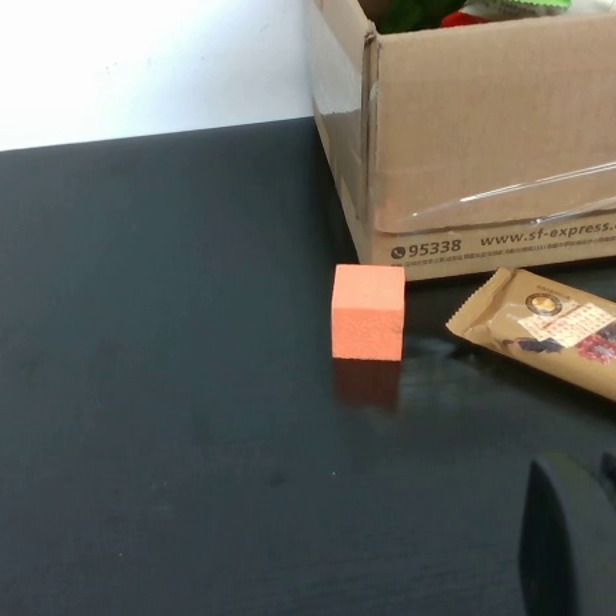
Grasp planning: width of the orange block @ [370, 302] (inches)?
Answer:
1.3
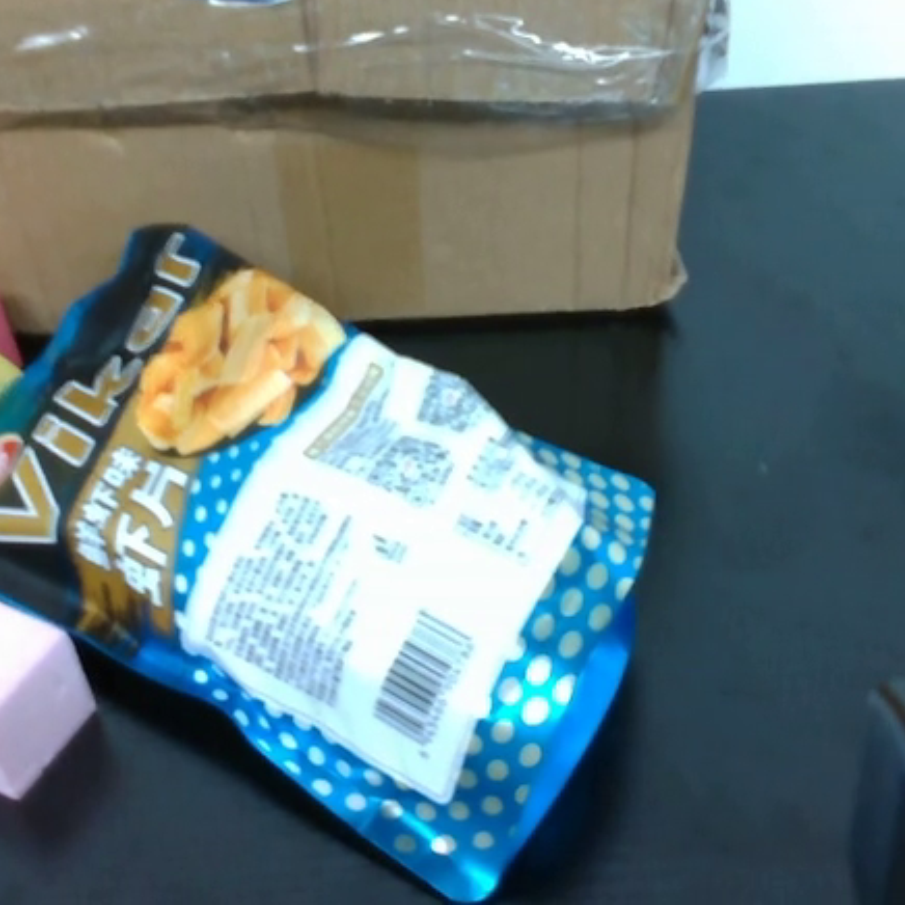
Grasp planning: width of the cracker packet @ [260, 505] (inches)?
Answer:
4.4
